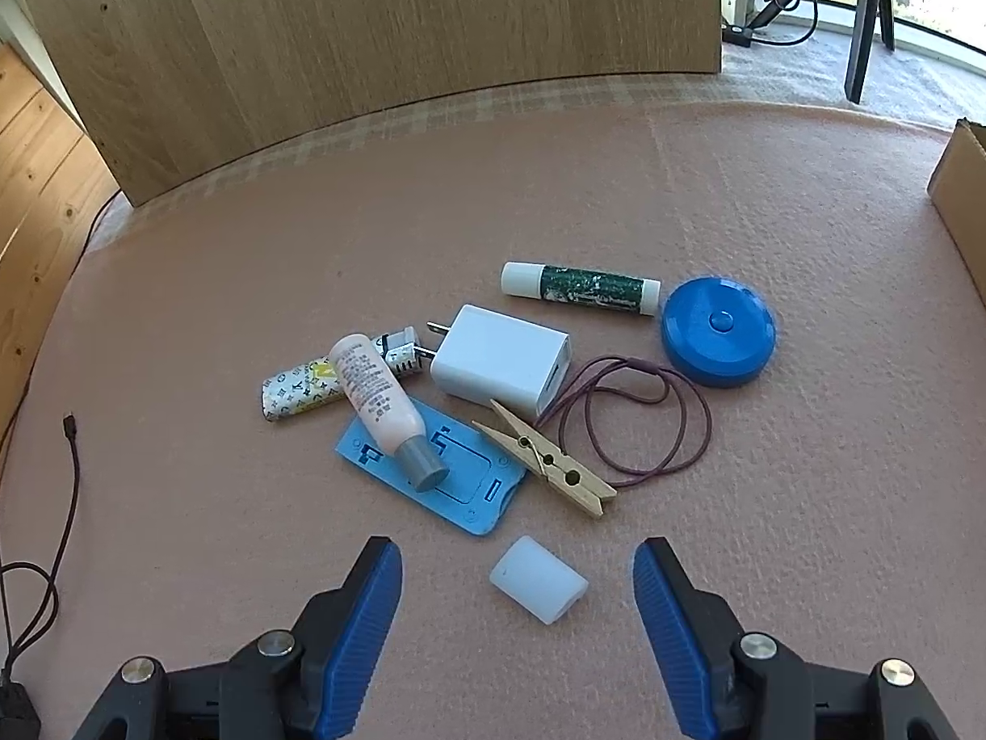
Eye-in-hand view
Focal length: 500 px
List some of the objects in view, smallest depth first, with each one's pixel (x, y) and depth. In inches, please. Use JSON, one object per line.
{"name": "white cylindrical cap", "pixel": [530, 574], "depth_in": 6.6}
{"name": "wooden clothespin", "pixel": [564, 473], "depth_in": 7.0}
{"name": "white plastic bottle", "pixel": [379, 401], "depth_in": 7.4}
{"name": "blue round tape measure", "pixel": [717, 332], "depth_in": 7.5}
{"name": "blue plastic card", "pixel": [481, 480], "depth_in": 7.6}
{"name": "white power adapter", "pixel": [484, 356], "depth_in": 7.6}
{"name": "purple elastic cord", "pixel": [586, 383], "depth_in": 7.7}
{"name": "white cylindrical cap", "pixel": [651, 291], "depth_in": 8.0}
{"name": "green lip balm tube", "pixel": [550, 283], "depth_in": 8.4}
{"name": "patterned lighter", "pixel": [314, 384], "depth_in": 8.5}
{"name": "white cylindrical cap", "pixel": [518, 279], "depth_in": 8.6}

